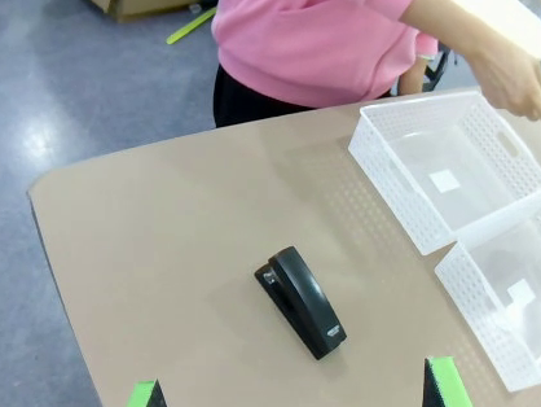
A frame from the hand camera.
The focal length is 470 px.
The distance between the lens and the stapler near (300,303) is 0.46 metres.
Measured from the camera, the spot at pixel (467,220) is 0.67 metres away.
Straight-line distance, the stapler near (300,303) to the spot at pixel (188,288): 0.12 metres.
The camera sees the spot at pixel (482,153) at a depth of 0.77 metres.
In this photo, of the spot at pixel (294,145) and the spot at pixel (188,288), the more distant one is the spot at pixel (294,145).
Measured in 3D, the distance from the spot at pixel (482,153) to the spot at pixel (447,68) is 1.78 metres.
